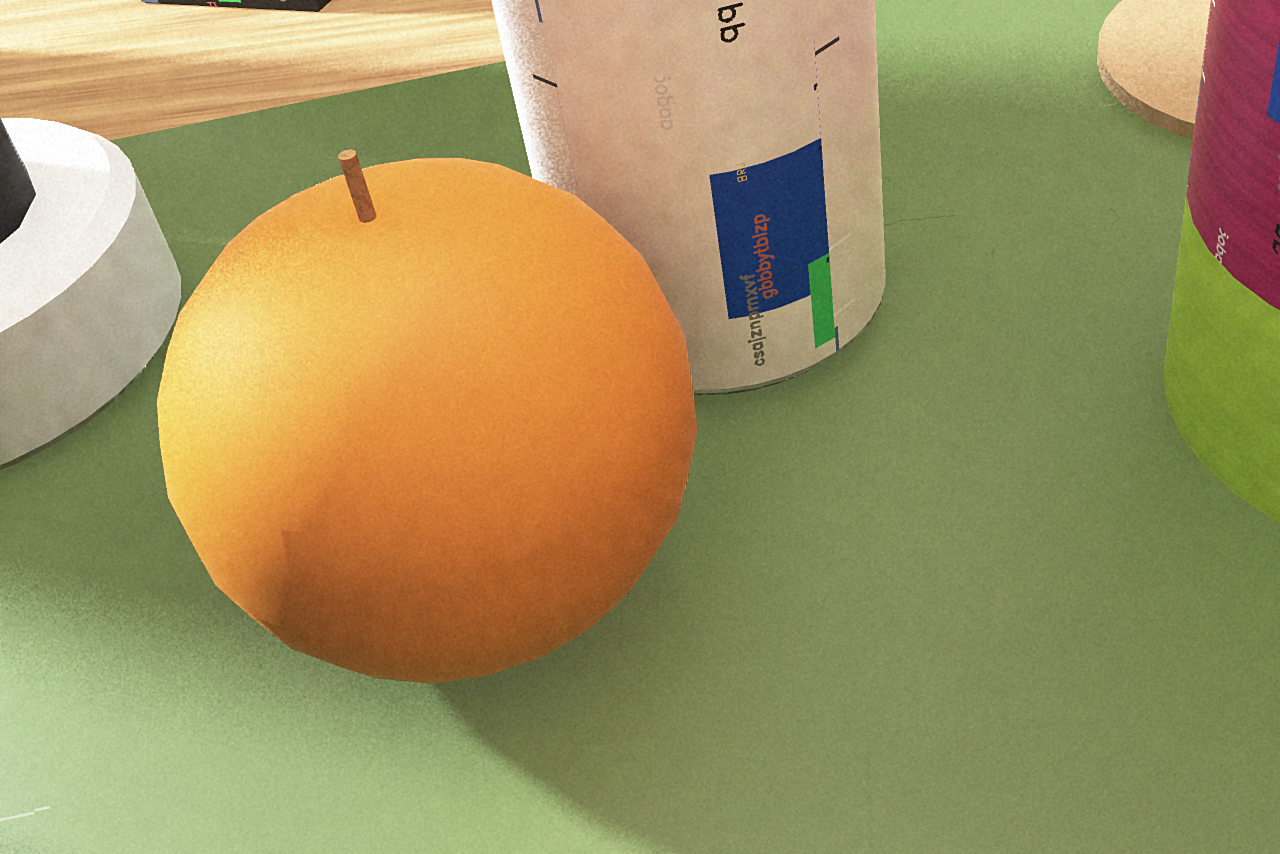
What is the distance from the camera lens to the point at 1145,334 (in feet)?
0.884

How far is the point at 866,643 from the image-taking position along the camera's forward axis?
0.741 ft

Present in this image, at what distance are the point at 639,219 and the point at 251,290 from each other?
7.5cm

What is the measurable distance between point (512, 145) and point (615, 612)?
6.20 inches

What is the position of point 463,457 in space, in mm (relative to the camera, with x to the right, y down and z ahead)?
(-23, 4, 184)

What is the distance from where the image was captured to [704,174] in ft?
0.776

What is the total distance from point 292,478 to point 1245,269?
142 mm

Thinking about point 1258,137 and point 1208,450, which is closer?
point 1258,137

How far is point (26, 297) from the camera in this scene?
27.5cm

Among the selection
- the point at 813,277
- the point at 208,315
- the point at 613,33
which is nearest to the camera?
the point at 208,315

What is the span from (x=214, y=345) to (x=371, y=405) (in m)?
0.027

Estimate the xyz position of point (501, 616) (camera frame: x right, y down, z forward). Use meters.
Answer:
(-0.019, 0.026, 0.196)

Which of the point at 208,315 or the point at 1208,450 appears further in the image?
the point at 1208,450

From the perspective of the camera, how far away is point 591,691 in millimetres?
227

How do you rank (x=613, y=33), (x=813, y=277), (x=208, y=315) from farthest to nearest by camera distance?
(x=813, y=277) → (x=613, y=33) → (x=208, y=315)

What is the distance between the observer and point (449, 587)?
0.190 meters

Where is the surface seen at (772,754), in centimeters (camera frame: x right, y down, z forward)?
(2.0, 4.9, 21.3)

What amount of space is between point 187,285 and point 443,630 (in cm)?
16.8

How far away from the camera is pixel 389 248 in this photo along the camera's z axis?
192 millimetres

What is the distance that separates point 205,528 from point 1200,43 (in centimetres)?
25.8

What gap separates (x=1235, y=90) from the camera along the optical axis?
202 mm

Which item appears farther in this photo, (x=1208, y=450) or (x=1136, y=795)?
(x=1208, y=450)

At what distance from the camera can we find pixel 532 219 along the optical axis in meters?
0.201
